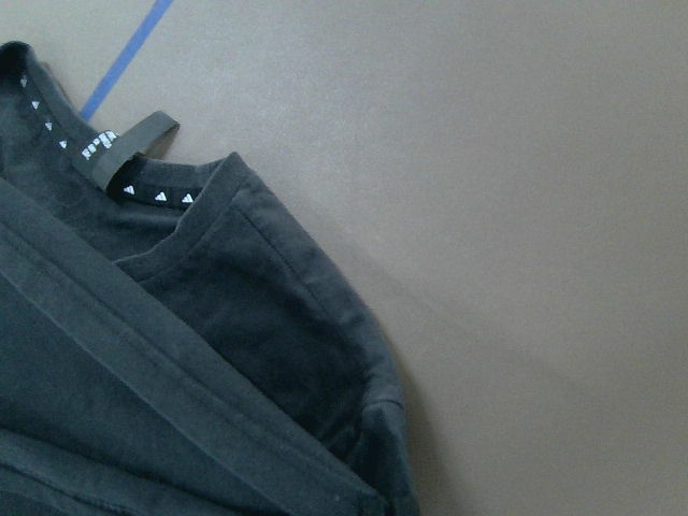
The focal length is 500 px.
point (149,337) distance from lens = 0.208 meters
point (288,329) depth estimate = 0.228 meters
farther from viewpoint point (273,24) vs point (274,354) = Point (273,24)
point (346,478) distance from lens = 0.178 meters
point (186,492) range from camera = 0.210 meters
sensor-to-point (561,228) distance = 0.208 meters
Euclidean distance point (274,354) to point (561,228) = 0.137 meters
